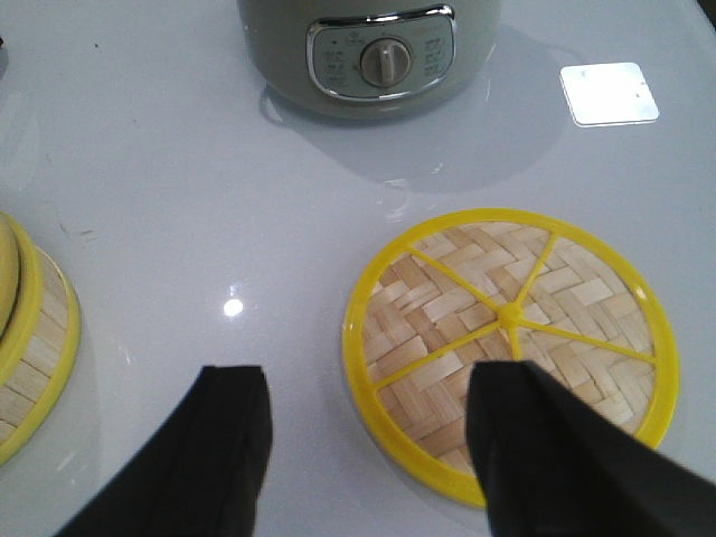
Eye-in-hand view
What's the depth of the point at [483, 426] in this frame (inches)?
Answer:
Close to 3.8 in.
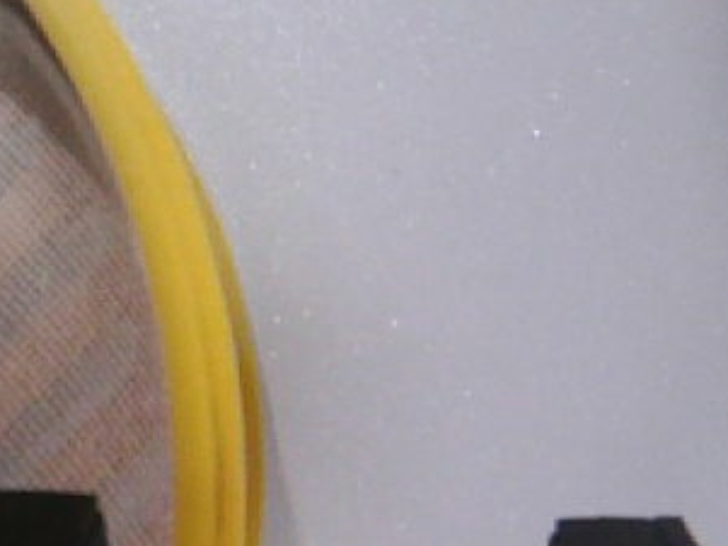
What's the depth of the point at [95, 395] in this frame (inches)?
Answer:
Close to 6.8 in.
